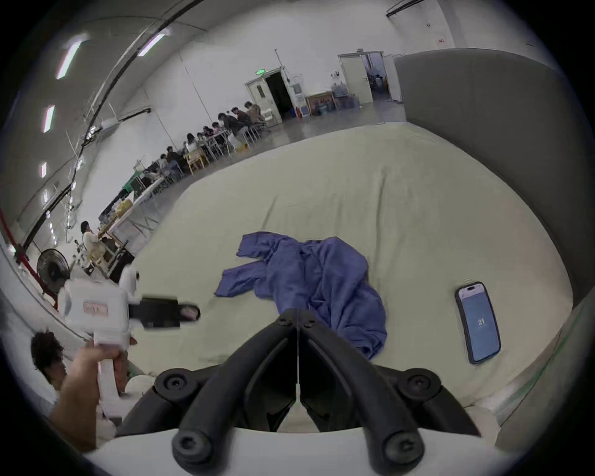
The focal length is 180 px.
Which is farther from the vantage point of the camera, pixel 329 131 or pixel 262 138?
pixel 262 138

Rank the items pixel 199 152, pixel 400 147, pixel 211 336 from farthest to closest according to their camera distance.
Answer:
pixel 199 152, pixel 400 147, pixel 211 336

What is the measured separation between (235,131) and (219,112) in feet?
10.388

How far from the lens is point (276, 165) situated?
0.938 meters

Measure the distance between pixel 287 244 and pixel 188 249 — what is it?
1.566ft

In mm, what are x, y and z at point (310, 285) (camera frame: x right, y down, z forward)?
(27, 94, 343)

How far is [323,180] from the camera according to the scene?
642 mm

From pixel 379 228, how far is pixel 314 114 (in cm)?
649.9

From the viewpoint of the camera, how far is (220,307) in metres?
0.392

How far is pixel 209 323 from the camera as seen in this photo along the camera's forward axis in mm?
367

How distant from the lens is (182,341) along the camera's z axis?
348 mm

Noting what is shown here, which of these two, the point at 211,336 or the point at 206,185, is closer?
the point at 211,336

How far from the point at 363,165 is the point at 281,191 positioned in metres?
0.349

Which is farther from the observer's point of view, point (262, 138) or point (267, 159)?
point (262, 138)

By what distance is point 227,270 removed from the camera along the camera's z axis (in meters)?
0.466

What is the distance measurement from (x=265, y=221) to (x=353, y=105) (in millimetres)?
6377

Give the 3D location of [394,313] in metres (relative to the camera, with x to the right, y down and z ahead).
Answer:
(0.174, 0.136, 0.270)

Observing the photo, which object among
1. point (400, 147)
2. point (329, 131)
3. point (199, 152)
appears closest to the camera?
point (400, 147)

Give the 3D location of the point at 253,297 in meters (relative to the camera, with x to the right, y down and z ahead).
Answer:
(-0.101, 0.137, 0.384)

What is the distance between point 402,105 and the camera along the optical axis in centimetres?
400.6

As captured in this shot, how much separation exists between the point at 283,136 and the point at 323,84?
3347 millimetres

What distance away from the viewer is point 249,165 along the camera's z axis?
1.131 m

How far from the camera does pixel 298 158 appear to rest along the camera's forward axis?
0.904m
